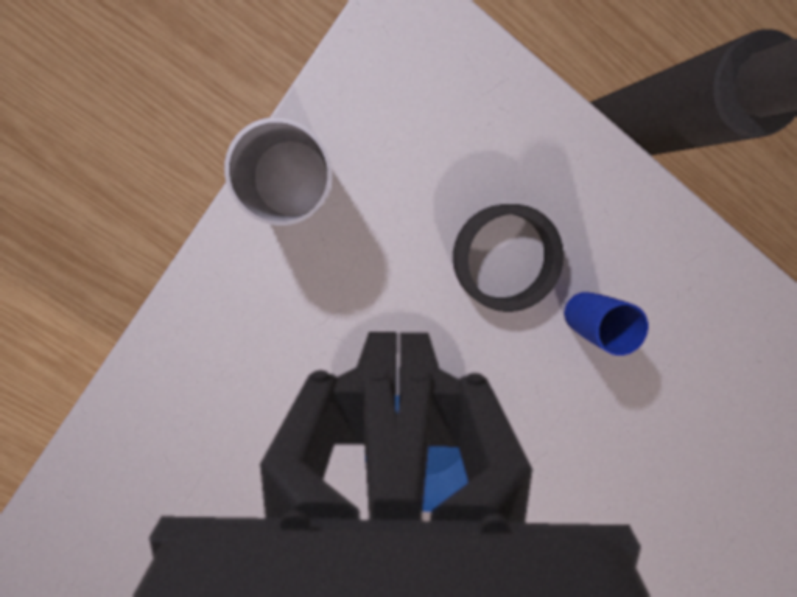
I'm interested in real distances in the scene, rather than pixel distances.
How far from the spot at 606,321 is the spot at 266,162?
0.337 metres
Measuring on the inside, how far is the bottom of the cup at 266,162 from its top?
0.084 metres
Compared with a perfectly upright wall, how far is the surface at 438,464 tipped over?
89°
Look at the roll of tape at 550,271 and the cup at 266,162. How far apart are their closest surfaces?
0.118 metres
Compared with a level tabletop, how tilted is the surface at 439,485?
46°
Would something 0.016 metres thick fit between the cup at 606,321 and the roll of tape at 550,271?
yes
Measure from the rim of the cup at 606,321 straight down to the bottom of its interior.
0.064 metres
